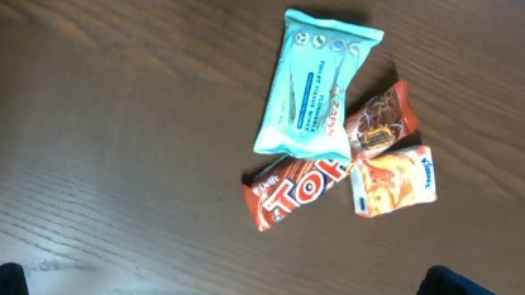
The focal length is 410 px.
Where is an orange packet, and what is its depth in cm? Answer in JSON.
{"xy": [395, 181], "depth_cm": 37.2}
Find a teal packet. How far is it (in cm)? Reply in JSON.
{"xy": [313, 82], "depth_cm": 34.9}
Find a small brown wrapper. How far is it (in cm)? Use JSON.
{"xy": [378, 120], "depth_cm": 36.6}
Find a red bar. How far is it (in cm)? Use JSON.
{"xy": [300, 190], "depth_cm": 36.3}
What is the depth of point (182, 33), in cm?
36.1
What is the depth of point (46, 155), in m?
0.347
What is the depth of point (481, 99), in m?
0.418
